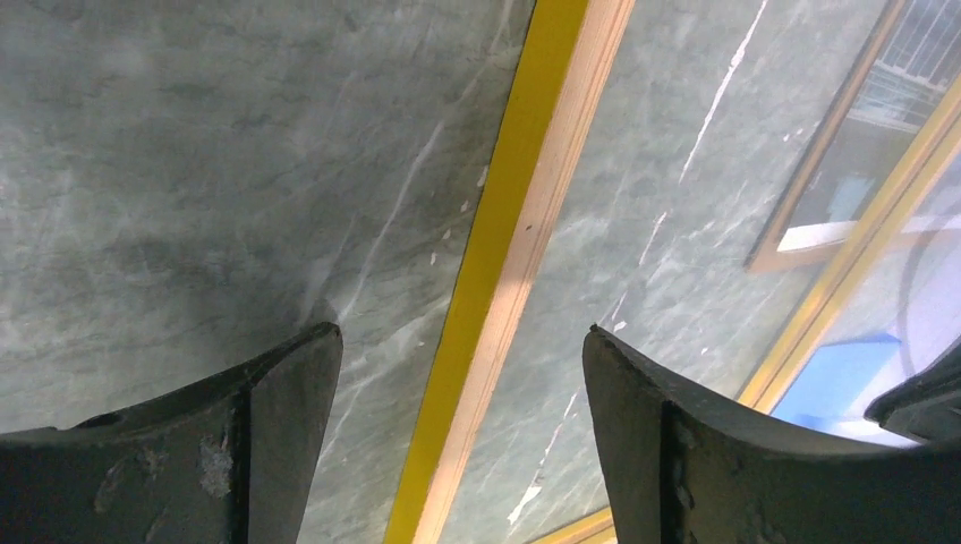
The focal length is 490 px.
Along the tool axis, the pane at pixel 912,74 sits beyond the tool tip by 17.7 centimetres.
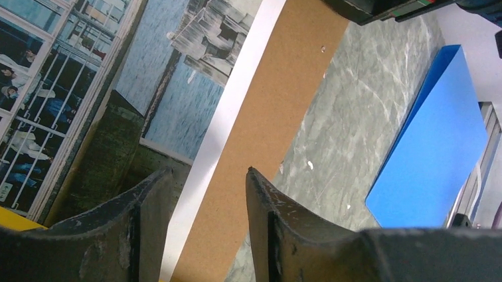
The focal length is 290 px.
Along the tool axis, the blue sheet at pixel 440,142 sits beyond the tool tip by 12.6 centimetres.
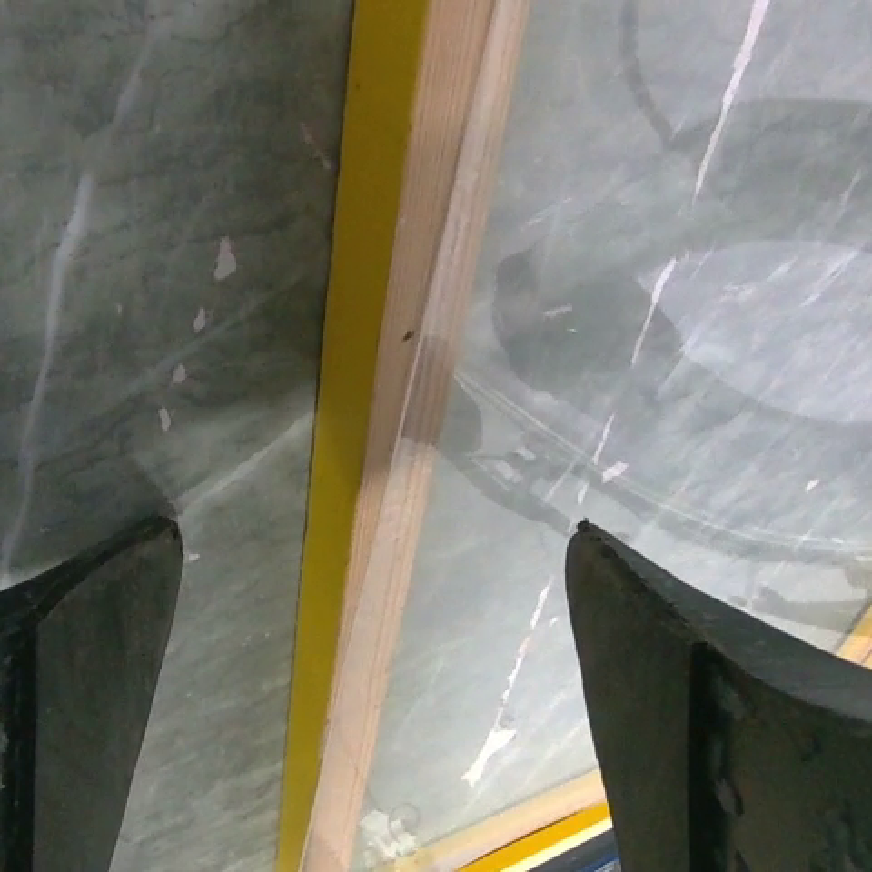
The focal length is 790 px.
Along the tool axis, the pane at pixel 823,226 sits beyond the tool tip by 8.3 centimetres.
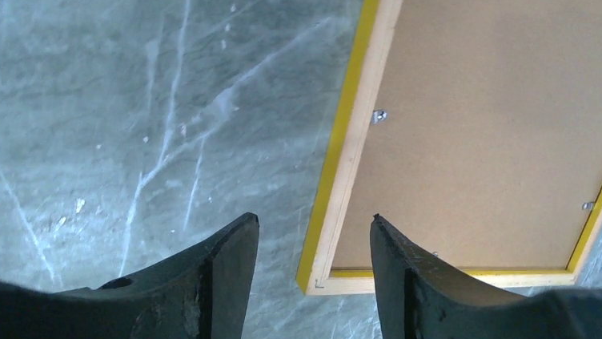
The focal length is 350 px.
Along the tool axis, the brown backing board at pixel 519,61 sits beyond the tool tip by 16.9 centimetres.
